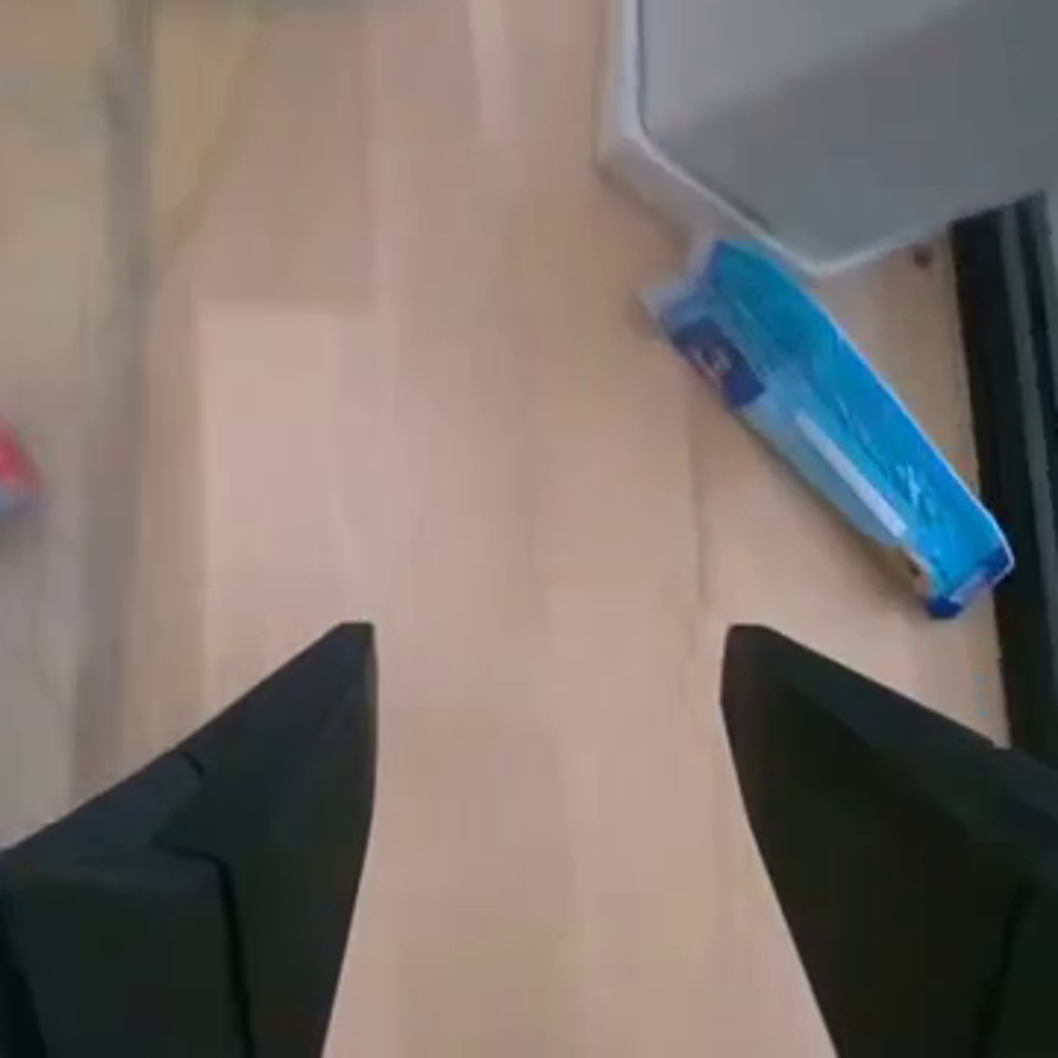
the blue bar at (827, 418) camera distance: 0.266 m
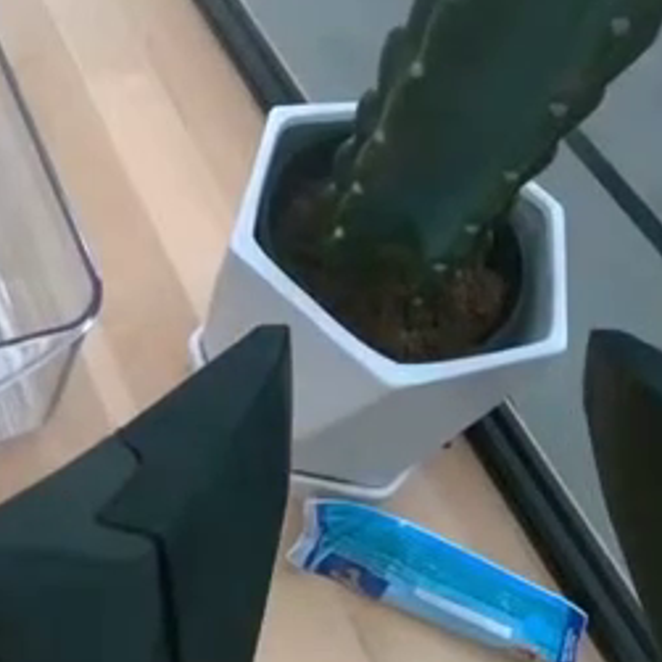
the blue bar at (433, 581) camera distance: 0.362 m
